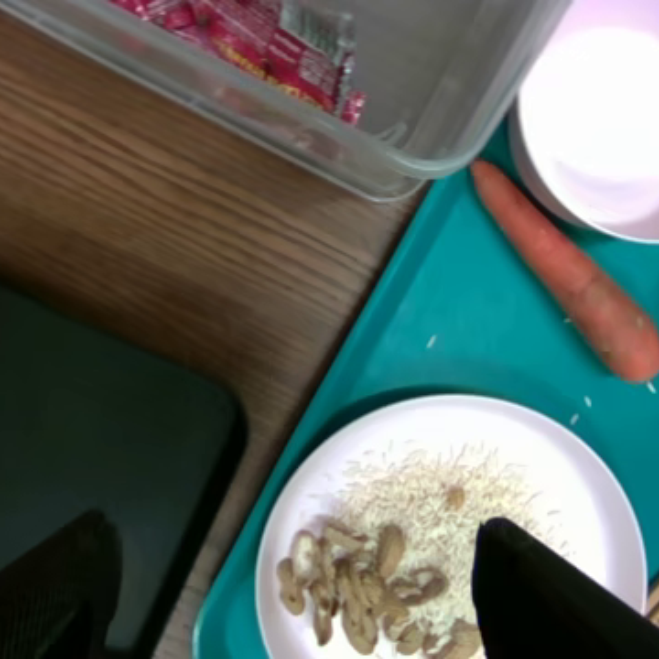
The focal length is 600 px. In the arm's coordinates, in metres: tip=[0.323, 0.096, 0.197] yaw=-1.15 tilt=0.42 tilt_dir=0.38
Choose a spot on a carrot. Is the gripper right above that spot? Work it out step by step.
Carrot: pixel (614, 323)
Spot straight below the gripper: (291, 384)
Error right in the picture ≈ 0.146 m
Error up in the picture ≈ 0.033 m
Picture right, in the arm's axes = (cos(yaw), sin(yaw)) = (cos(-1.15), sin(-1.15)) = (0.408, -0.913)
Picture up, in the arm's axes = (-sin(yaw), cos(yaw)) = (0.913, 0.408)
Move = error right × picture right + error up × picture up = 0.146 × (0.408, -0.913) + 0.033 × (0.913, 0.408) = (0.090, -0.120) m
Goal = tip + move = (0.323, 0.096) + (0.090, -0.120) = (0.413, -0.024) m
Length of the move = √(0.090² + (-0.120)²) = 0.150 m
Lined up (within 0.02 m)? 0.150 ≥ 0.02, so no
